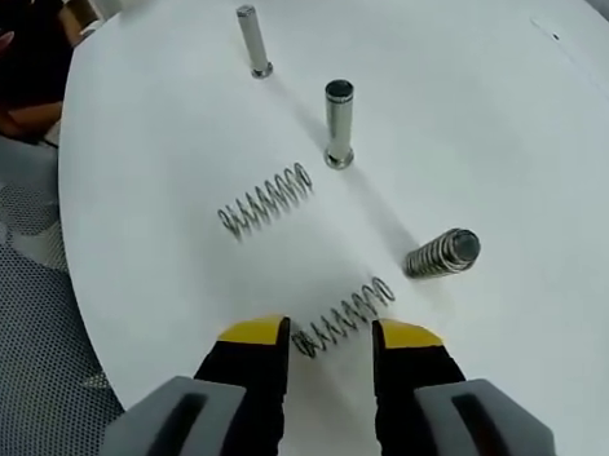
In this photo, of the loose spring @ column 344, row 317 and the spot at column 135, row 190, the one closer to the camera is the loose spring @ column 344, row 317.
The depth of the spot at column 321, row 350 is 5.0 inches.
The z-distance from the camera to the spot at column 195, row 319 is 5.5 inches.
